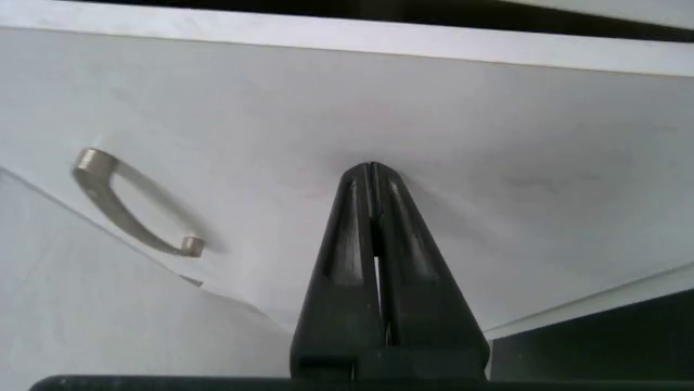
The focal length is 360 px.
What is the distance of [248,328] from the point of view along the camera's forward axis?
83.4 centimetres

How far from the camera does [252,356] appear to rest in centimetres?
80.6

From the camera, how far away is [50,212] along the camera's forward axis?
3.254 feet

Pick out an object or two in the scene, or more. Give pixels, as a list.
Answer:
- metal handle (117, 211)
